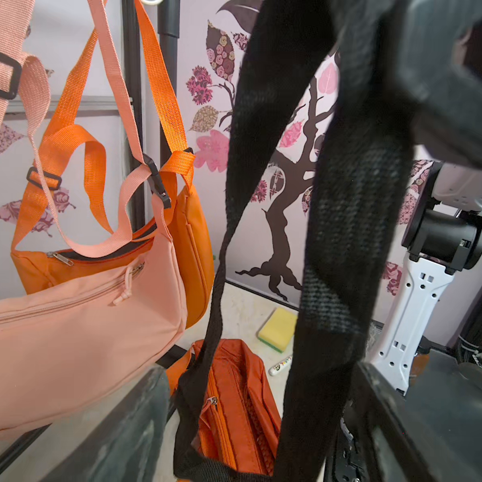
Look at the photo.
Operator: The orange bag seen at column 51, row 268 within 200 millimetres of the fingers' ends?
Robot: nope
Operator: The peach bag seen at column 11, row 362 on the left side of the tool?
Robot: yep
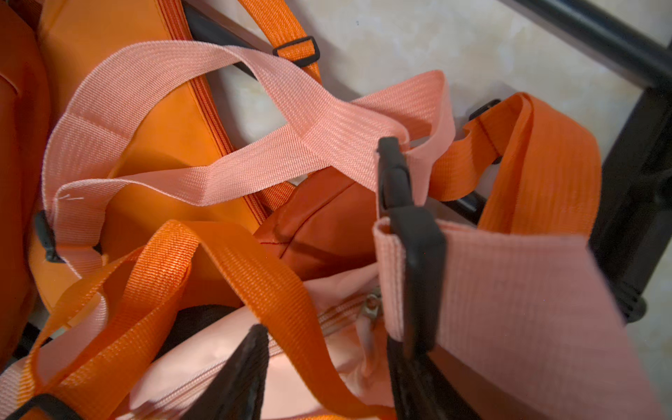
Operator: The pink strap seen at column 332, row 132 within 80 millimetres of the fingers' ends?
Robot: nope
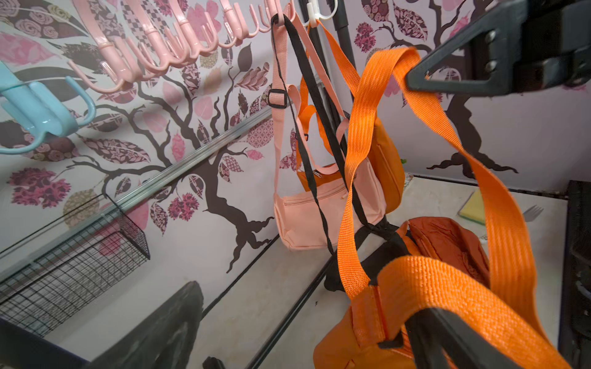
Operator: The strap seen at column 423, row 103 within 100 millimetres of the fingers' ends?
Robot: nope
